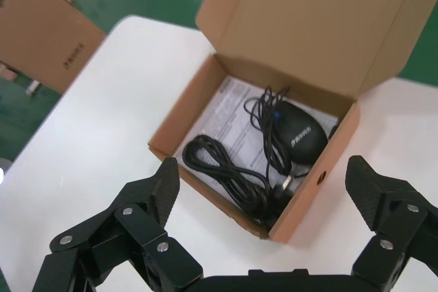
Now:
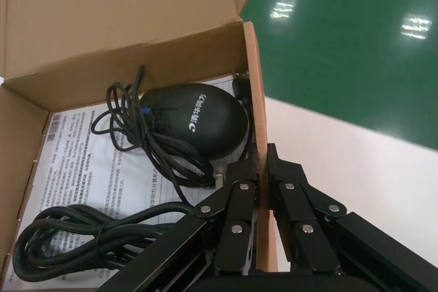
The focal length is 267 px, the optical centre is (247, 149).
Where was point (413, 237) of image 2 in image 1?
out of view
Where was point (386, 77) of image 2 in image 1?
out of view
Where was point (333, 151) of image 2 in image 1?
out of view
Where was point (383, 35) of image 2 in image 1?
out of view
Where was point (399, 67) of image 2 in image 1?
out of view
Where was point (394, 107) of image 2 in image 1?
out of view
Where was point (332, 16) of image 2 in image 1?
out of view
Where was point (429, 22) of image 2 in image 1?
out of view
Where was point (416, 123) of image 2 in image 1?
out of view
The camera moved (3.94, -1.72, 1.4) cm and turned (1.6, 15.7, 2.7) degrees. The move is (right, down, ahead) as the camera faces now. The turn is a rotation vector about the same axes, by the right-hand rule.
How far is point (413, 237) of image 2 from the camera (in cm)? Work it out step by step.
Match in image 1: out of view, so can't triangulate
Estimated depth ≈ 27.4 cm
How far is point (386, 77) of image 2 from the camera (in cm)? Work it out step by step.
Match in image 1: out of view, so can't triangulate
Estimated depth ≈ 33.4 cm
